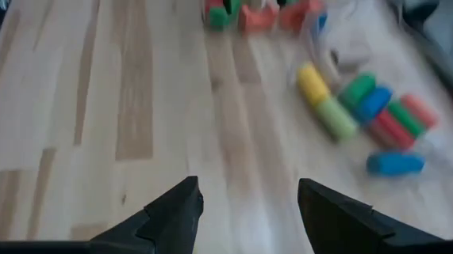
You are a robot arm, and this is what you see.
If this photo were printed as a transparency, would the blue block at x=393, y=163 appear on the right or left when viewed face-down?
left
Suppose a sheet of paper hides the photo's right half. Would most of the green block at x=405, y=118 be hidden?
yes
